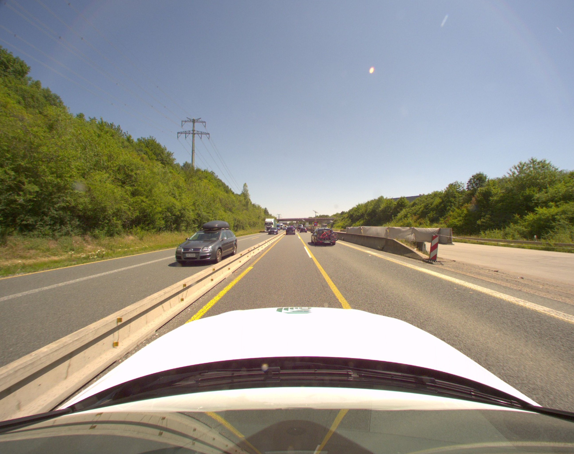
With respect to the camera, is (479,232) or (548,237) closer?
(548,237)

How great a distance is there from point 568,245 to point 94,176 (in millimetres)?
38385

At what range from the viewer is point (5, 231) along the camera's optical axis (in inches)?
388

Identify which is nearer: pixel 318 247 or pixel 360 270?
pixel 360 270

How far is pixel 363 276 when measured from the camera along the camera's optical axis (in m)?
6.51

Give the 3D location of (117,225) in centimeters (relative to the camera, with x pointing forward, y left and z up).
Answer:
(1568, 1264, 3)

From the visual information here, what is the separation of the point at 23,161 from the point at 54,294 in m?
9.83

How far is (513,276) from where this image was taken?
6.82 meters

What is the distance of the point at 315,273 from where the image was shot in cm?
697

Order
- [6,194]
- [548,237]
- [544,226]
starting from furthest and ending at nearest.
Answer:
[544,226]
[548,237]
[6,194]

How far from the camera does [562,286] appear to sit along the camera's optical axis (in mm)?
5842

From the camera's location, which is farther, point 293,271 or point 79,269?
point 79,269

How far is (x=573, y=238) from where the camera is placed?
20.0 metres

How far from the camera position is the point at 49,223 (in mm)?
11615

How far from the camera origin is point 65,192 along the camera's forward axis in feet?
44.2

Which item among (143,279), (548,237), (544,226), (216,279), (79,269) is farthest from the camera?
(544,226)

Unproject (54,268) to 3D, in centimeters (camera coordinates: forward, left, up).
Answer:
(854, 939, -166)

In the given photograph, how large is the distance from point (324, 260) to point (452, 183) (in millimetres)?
52473

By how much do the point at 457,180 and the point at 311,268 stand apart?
5249cm

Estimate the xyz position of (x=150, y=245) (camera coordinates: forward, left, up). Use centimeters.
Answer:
(1561, 1022, -140)

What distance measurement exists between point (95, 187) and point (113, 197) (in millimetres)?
1278

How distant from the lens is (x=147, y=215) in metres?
18.9

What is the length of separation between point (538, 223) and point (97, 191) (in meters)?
40.7
